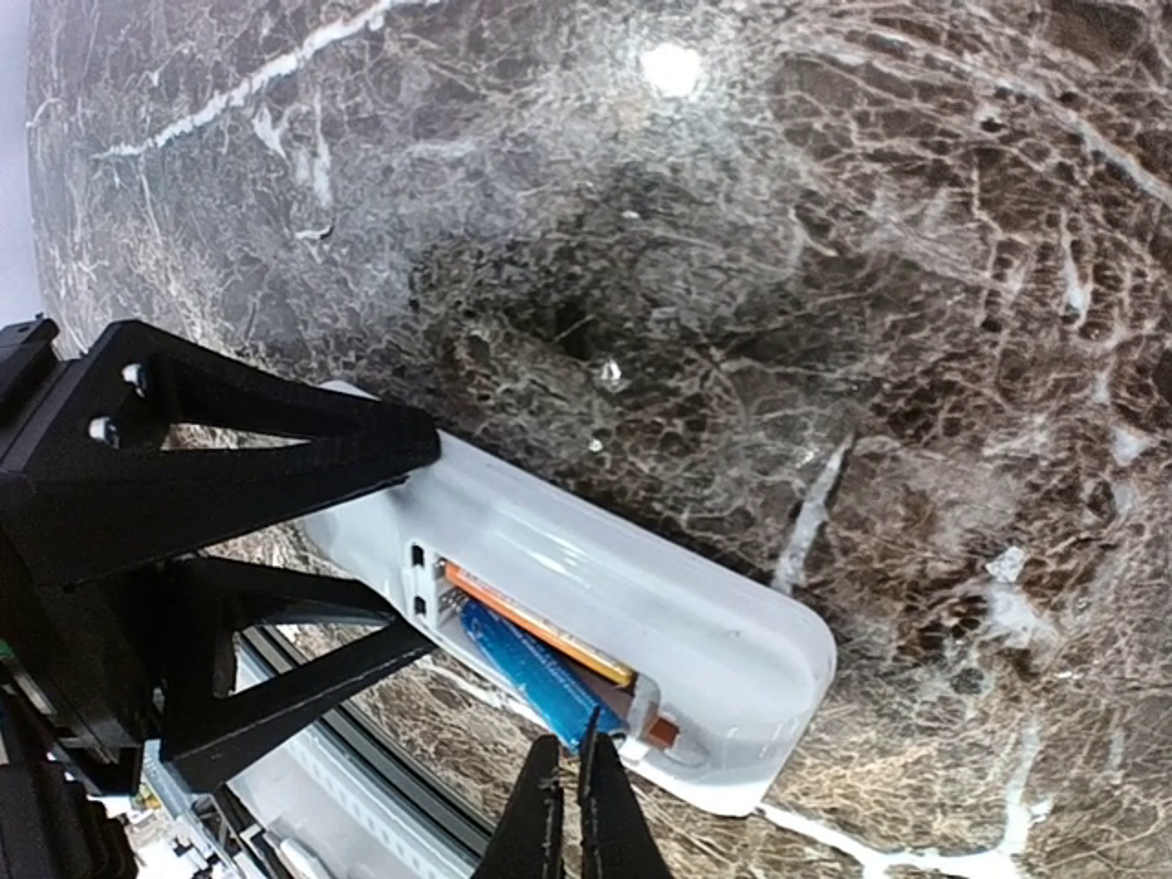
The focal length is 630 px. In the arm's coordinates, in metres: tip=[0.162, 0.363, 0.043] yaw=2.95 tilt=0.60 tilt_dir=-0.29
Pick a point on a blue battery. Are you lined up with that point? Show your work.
Blue battery: at (531, 674)
Spot straight below the gripper: (597, 730)
Offset right in the image ~ -0.016 m
Offset up in the image ~ 0.003 m
Image right, in the arm's axes = (cos(yaw), sin(yaw)) = (cos(2.95), sin(2.95)) = (-0.982, 0.190)
Image up, in the arm's axes = (-sin(yaw), cos(yaw)) = (-0.190, -0.982)
Move = offset right * image right + offset up * image up = -0.016 * (-0.982, 0.190) + 0.003 * (-0.190, -0.982) = (0.015, -0.006) m
New position = tip + move = (0.162, 0.363) + (0.015, -0.006) = (0.177, 0.357) m
Distance to move = sqrt(0.015**2 + (-0.006)**2) = 0.016 m
Lined up (within 0.02 m)? 0.016 < 0.02, so yes
